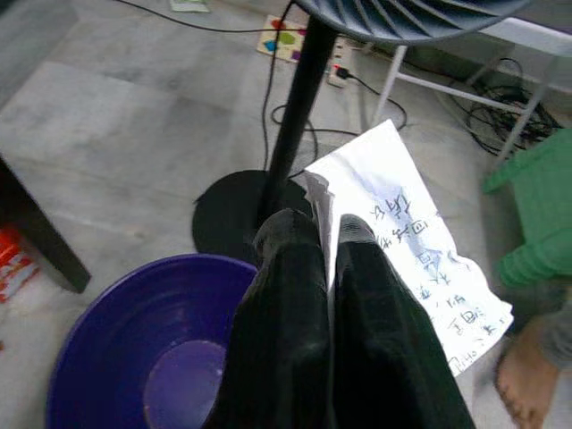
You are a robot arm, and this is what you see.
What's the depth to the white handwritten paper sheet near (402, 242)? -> 117 mm
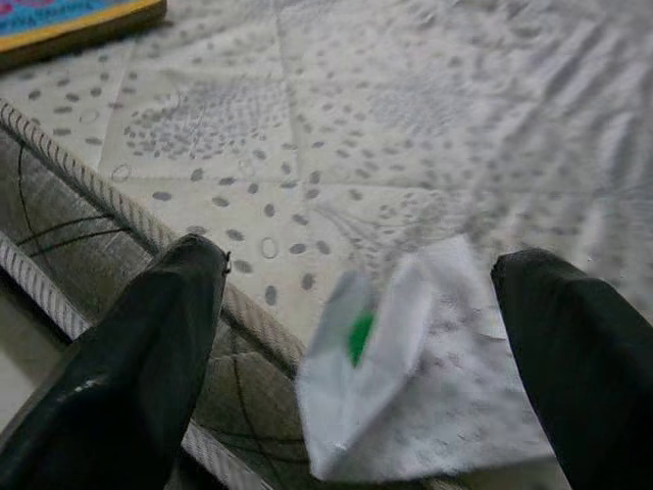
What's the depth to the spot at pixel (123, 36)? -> 274 mm
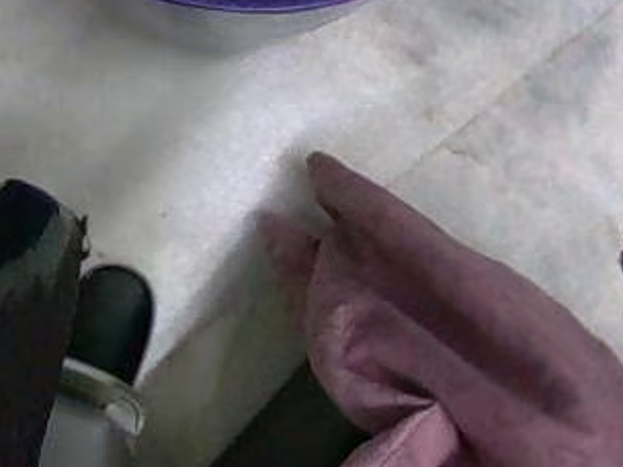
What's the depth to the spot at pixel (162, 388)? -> 608 mm
